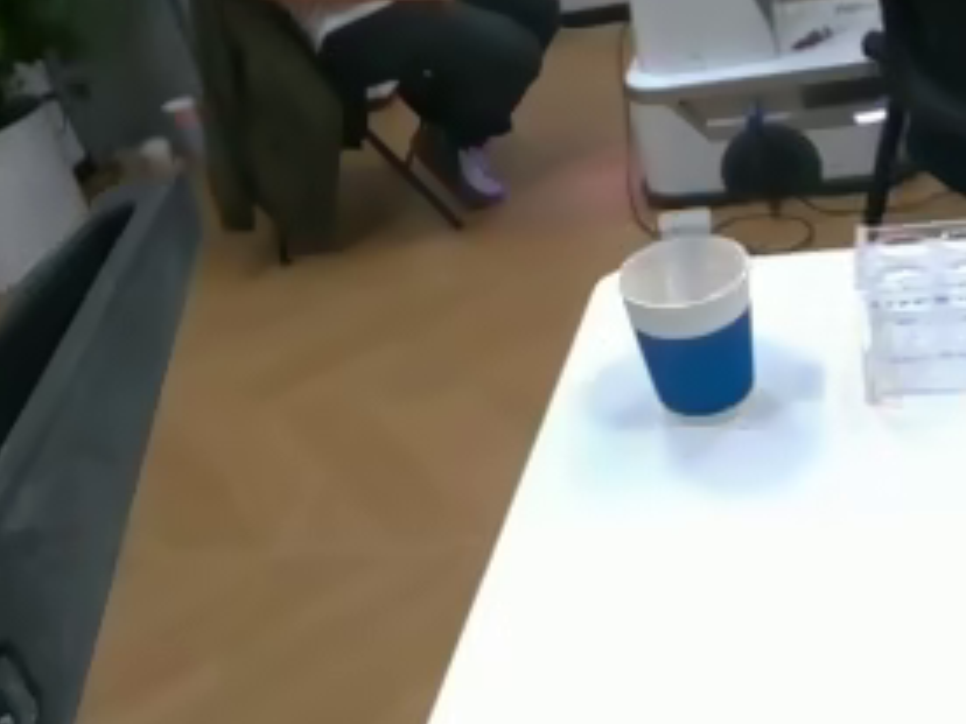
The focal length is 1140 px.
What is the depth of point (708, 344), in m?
0.633
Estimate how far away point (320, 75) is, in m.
2.449
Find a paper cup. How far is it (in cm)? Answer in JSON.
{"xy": [687, 278], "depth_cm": 66.7}
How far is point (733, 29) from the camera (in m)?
2.288
